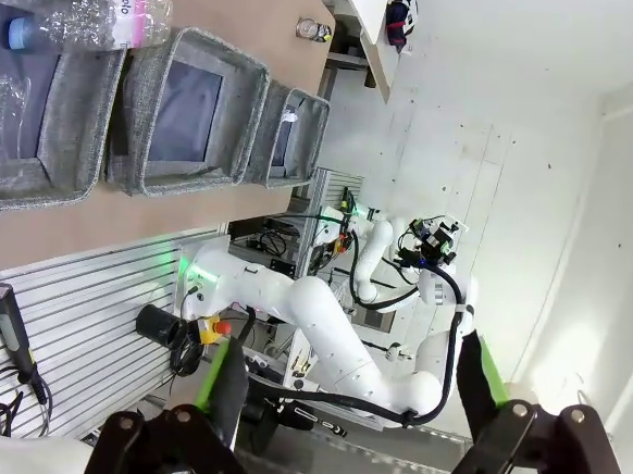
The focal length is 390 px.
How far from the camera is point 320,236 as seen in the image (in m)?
2.10

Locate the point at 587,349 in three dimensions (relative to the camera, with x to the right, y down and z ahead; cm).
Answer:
(188.2, 78.0, 221.5)

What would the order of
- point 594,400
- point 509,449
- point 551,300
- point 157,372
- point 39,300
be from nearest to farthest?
point 509,449 < point 39,300 < point 157,372 < point 594,400 < point 551,300

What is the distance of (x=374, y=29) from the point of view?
1465mm

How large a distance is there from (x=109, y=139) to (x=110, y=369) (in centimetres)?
58.5

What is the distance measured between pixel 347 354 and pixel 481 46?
3.05 m

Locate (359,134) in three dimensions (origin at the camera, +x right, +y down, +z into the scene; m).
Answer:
(0.410, -0.990, 3.707)

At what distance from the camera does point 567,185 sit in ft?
10.05

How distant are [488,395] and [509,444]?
0.074 feet

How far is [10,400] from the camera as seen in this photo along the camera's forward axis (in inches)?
19.30

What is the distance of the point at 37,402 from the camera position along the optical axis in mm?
566

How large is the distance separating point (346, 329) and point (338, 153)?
310.4 centimetres

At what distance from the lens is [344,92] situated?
3.69m

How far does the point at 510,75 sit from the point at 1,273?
377.0cm

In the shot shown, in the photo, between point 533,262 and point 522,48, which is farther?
point 533,262

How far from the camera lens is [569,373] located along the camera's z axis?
2383 millimetres

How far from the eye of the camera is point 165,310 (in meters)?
0.96

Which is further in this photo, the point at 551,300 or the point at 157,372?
the point at 551,300

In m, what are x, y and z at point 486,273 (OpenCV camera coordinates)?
(1.597, 0.340, 3.474)

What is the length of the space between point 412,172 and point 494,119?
920mm

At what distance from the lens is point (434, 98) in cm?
338.6

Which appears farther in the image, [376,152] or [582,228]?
[376,152]

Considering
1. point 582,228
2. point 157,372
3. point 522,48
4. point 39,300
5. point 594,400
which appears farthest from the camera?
point 582,228
